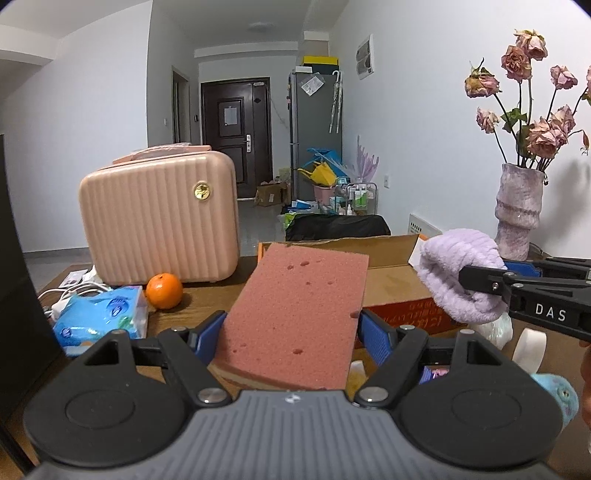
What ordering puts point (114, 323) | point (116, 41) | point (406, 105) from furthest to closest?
point (116, 41), point (406, 105), point (114, 323)

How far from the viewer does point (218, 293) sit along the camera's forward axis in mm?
472

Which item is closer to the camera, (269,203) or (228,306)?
(228,306)

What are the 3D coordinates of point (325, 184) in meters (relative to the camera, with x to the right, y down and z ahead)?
(0.299, -0.605, 2.596)

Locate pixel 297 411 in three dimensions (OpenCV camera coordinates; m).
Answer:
(0.001, 0.037, 0.054)

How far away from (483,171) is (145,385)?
1.198 m

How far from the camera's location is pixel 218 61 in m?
3.745

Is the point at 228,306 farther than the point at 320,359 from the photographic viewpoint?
Yes

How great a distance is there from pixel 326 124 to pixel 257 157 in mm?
2004

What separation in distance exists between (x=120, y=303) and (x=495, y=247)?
0.435 metres

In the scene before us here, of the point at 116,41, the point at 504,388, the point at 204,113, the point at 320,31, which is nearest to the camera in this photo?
the point at 504,388

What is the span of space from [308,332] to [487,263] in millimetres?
147

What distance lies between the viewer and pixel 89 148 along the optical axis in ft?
6.975

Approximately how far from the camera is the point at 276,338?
0.128 metres

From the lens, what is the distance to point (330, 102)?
2.711 metres

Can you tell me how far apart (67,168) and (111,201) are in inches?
112.27

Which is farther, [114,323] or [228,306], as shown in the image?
[228,306]

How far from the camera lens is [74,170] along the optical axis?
216.5cm

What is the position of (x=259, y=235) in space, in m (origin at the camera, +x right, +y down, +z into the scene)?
(-0.396, -0.137, 3.094)

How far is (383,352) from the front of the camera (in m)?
0.106

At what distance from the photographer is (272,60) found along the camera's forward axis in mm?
3857

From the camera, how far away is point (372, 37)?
165.0 cm

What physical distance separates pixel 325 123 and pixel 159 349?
10.085 feet
